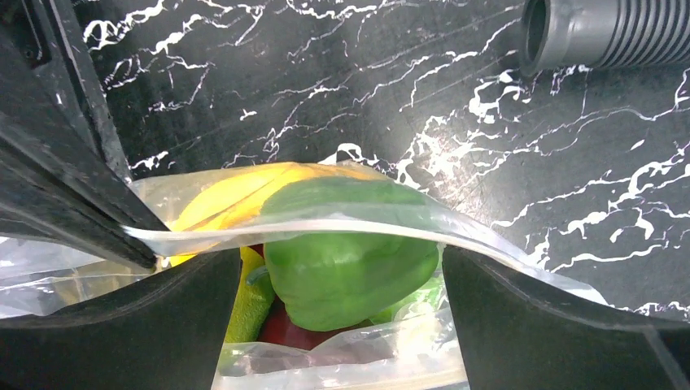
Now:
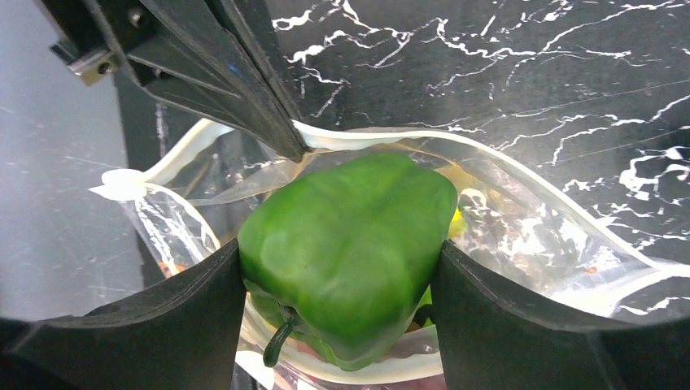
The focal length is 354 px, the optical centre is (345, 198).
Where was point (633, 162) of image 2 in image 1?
[476, 90]
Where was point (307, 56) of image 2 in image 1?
[169, 45]
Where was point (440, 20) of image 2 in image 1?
out of view
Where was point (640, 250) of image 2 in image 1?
[497, 169]
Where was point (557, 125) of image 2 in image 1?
[408, 69]
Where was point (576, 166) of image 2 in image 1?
[431, 103]
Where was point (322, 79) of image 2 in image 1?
[188, 65]
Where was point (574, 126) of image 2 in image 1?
[422, 67]
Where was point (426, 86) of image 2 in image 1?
[287, 54]
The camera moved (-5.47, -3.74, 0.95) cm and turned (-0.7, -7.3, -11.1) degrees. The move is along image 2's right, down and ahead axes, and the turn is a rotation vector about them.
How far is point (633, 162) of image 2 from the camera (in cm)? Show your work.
Match in image 1: (476, 90)
Lens distortion: small
With the camera's turn undone = (476, 90) rotated by (0.7, 7.3, 11.1) degrees = (551, 112)
Shift in x = 551 - 633 = -82 px
Pixels from centre = 551 - 345 = 206 px
Depth = (focal length * move right - pixels from centre * move ahead) / shift = (354 * (-5.47) - 206 * 0.95) / (-82) = (-1936.38 - 195.7) / (-82) = -2132.08 / (-82) = 26.0 cm
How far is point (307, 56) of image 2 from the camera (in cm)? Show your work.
Match in image 1: (169, 45)
Lens distortion: small
With the camera's turn undone = (169, 45) rotated by (0.7, 7.3, 11.1) degrees = (252, 22)
Shift in x = 252 - 307 = -55 px
Pixels from centre = 252 - 345 = -93 px
Depth = (focal length * move right - pixels from centre * move ahead) / shift = (354 * (-5.47) - (-93) * 0.95) / (-55) = (-1936.38 - (-88.35)) / (-55) = -1848.03 / (-55) = 33.6 cm
